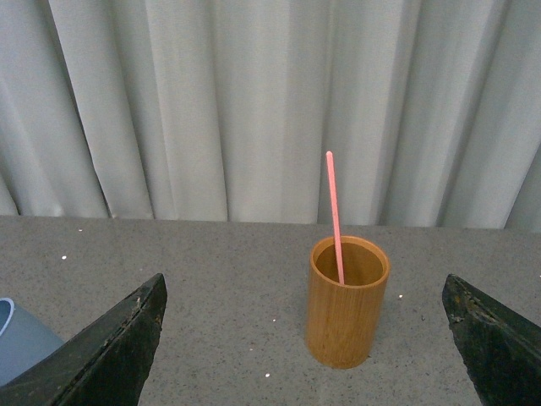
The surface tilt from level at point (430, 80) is 90°.
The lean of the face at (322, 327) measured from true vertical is 2°.
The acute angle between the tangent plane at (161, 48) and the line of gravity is 1°.
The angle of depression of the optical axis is 30°.
